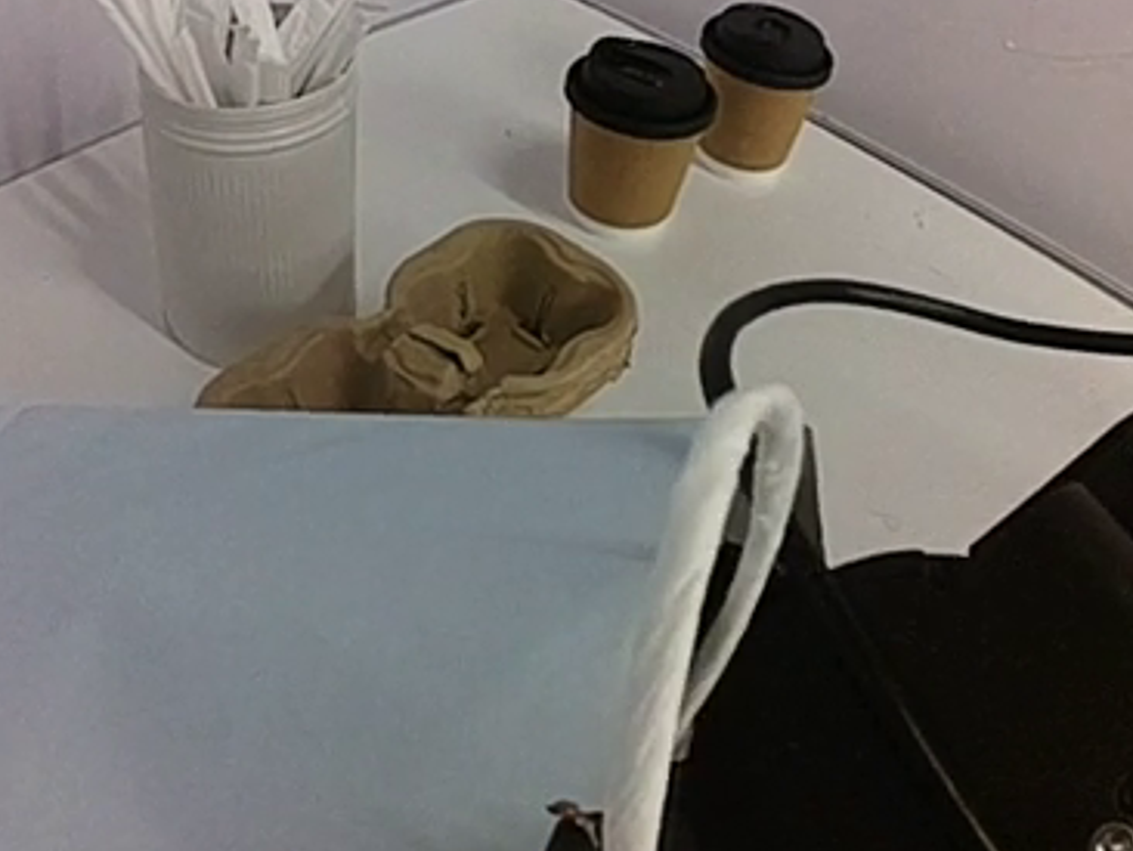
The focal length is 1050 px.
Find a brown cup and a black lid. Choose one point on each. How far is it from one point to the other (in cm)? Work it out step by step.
Brown cup: pixel (639, 94), depth ≈ 58.1 cm
Black lid: pixel (763, 41), depth ≈ 65.8 cm
Gap across the image ≈ 9.6 cm
Depth gap = 65.8 − 58.1 = 7.7 cm
Total distance = √(gap across the image² + depth gap²) = √(9.6² + 7.7²) = 12.3 cm
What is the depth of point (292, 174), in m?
0.446
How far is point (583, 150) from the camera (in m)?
0.602
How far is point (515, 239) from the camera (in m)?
0.522
